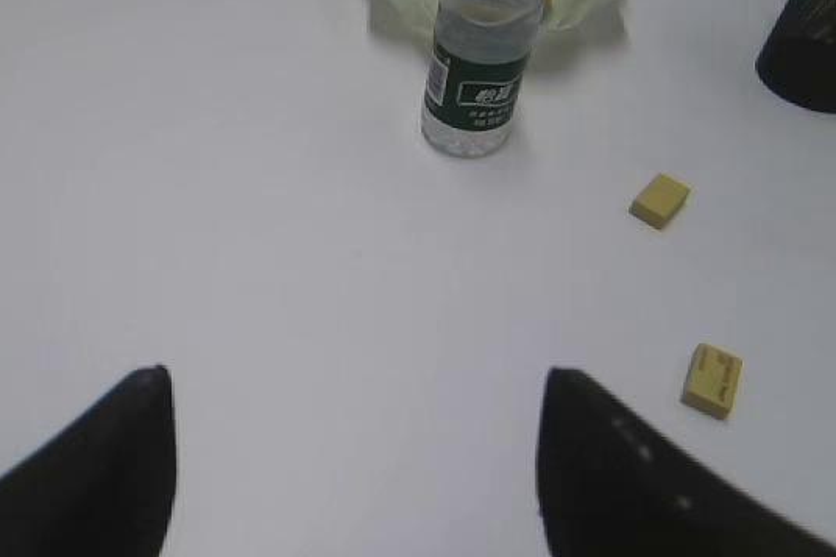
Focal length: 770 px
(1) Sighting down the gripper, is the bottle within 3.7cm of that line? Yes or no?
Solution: no
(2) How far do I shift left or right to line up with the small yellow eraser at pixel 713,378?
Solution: Something like 18.3cm right.
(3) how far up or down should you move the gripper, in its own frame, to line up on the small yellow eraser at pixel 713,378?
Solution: The gripper should go 14.0cm down.
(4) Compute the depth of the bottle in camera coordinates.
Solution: Looks like 42.8cm.
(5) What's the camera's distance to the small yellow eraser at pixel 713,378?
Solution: I'd say 38.4cm.
